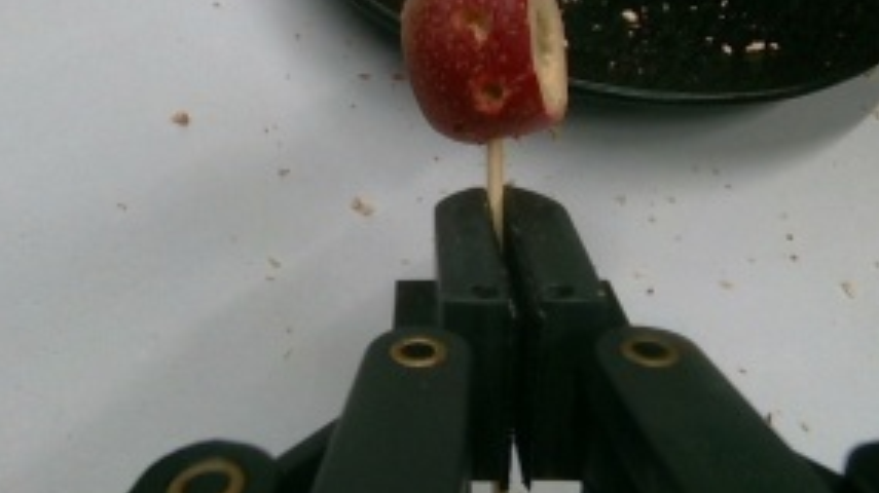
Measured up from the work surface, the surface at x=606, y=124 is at 0 millimetres.
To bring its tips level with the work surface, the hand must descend 35 millimetres.
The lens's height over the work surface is 130 millimetres.
